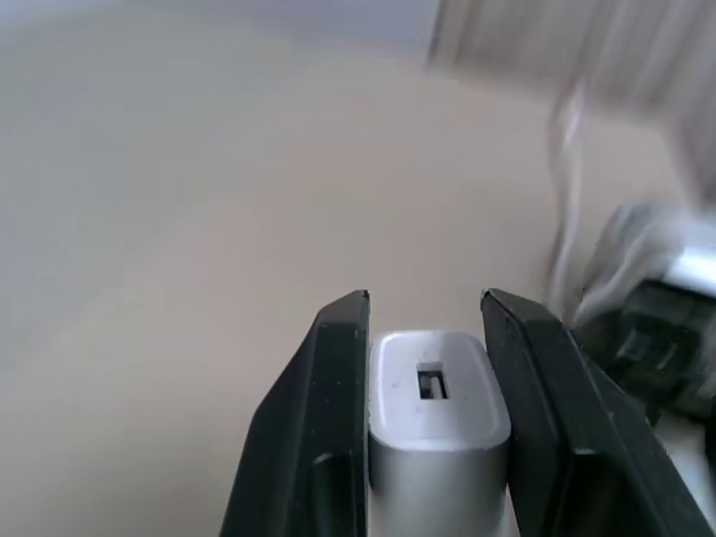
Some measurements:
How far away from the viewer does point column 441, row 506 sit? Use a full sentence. The depth of point column 441, row 506 is 0.074 meters.
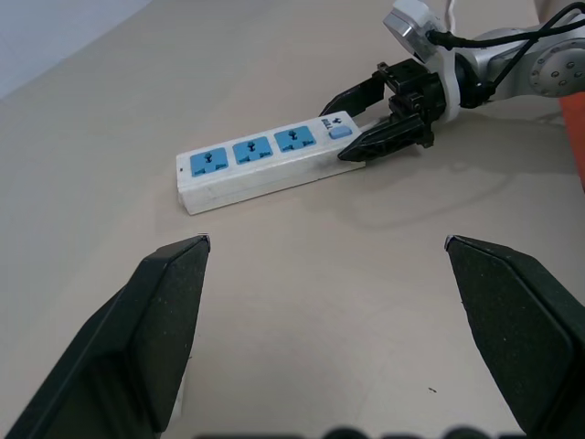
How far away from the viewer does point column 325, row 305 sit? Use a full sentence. The depth of point column 325, row 305 is 0.248 meters.
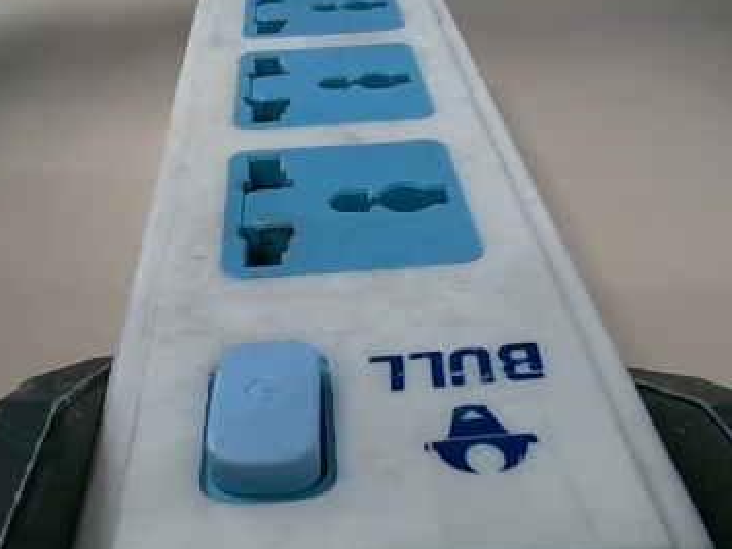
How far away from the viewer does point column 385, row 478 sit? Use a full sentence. The depth of point column 385, row 478 is 0.070 meters.
